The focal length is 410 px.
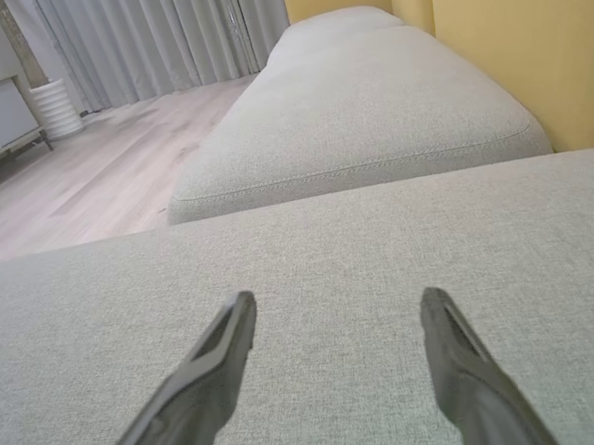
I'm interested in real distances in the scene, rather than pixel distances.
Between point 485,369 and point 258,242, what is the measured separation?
27.0 cm

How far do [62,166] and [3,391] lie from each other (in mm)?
2500

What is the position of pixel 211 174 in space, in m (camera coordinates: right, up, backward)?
(-0.121, 0.067, -0.613)

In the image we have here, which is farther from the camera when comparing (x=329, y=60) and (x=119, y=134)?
(x=119, y=134)

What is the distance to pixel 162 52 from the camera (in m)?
3.601

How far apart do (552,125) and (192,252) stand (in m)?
0.528

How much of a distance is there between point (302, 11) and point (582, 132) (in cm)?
245.8

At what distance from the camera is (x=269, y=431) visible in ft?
0.578

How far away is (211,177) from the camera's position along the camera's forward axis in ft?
2.002

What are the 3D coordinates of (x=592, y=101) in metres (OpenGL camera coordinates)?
(0.359, 0.149, -0.485)

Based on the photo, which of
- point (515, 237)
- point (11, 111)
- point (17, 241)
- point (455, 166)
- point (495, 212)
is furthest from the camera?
point (11, 111)

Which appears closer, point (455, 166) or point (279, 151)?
point (455, 166)

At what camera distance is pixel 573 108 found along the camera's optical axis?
521 mm

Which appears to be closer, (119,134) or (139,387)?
(139,387)

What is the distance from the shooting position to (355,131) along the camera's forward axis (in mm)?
586

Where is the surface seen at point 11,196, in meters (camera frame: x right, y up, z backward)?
(-1.426, 0.126, -2.182)

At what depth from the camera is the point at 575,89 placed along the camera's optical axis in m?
0.513

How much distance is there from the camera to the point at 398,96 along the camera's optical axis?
0.657 m

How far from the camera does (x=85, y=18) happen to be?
11.608 ft

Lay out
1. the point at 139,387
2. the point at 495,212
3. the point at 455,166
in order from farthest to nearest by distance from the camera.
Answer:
the point at 455,166
the point at 495,212
the point at 139,387

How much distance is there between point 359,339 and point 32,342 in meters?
0.227

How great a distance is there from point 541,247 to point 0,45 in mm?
3691

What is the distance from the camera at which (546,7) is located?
55.7 cm
